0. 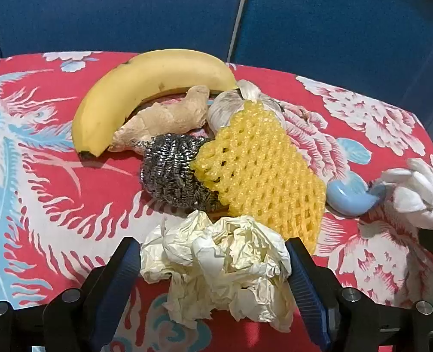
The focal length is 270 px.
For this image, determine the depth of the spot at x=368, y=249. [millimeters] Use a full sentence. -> The camera's distance to the spot at x=368, y=249 comes out to 159 millimetres.
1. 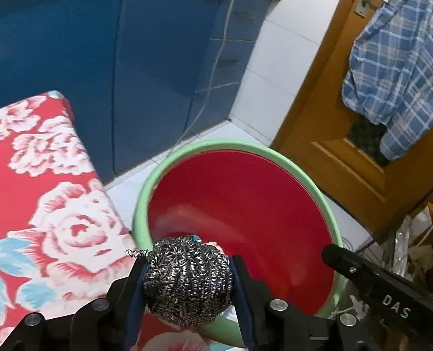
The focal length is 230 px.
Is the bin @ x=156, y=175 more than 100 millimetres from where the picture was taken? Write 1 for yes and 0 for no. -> 1
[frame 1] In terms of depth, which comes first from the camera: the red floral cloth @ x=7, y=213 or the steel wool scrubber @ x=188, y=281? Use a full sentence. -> Of the red floral cloth @ x=7, y=213 and the steel wool scrubber @ x=188, y=281, the one in front from the camera's view is the steel wool scrubber.
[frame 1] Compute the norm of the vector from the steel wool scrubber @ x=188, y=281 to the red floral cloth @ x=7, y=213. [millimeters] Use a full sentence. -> The Euclidean distance from the steel wool scrubber @ x=188, y=281 to the red floral cloth @ x=7, y=213 measures 173 millimetres.
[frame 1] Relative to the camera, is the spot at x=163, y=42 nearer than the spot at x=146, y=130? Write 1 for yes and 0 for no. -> 1
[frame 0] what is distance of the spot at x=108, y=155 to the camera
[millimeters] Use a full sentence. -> The camera's distance to the spot at x=108, y=155 comes out to 169 millimetres.
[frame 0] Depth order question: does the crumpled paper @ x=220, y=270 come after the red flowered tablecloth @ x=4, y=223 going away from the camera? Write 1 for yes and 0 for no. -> 0
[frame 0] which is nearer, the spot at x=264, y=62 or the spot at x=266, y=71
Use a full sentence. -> From the camera's viewpoint, the closer of the spot at x=264, y=62 and the spot at x=266, y=71 is the spot at x=266, y=71.
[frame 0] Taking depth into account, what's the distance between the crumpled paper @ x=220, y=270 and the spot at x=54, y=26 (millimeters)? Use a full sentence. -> The vector from the crumpled paper @ x=220, y=270 to the spot at x=54, y=26 has a length of 391 millimetres.
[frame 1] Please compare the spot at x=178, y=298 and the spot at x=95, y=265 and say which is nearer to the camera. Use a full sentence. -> Depth-wise, of the spot at x=178, y=298 and the spot at x=95, y=265, the nearer is the spot at x=178, y=298.
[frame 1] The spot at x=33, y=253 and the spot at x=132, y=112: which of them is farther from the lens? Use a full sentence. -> Between the spot at x=33, y=253 and the spot at x=132, y=112, the greater distance from the camera belongs to the spot at x=132, y=112.
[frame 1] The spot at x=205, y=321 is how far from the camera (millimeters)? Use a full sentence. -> Along the camera's viewing axis, the spot at x=205, y=321 is 95 millimetres out.
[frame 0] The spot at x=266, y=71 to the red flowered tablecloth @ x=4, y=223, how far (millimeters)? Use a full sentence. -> Measured point to point, the spot at x=266, y=71 and the red flowered tablecloth @ x=4, y=223 are 277 millimetres apart.
